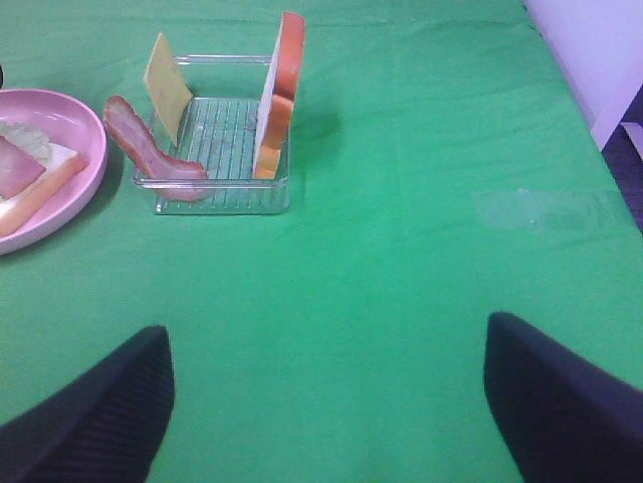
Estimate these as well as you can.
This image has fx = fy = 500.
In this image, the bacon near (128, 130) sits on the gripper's left.
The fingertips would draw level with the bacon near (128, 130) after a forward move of 330 mm.
